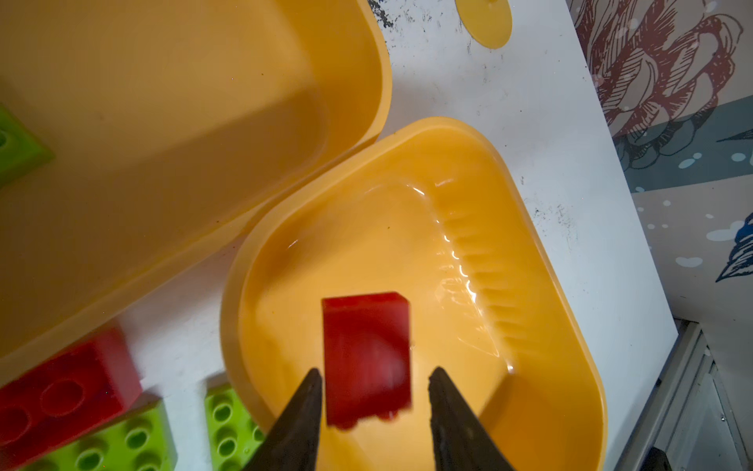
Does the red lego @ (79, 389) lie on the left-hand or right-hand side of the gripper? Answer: left
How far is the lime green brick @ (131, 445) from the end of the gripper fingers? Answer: 11.8 centimeters
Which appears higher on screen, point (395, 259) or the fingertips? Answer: point (395, 259)
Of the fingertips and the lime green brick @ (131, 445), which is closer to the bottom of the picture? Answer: the lime green brick @ (131, 445)
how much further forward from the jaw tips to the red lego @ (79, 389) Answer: 0.9 centimeters
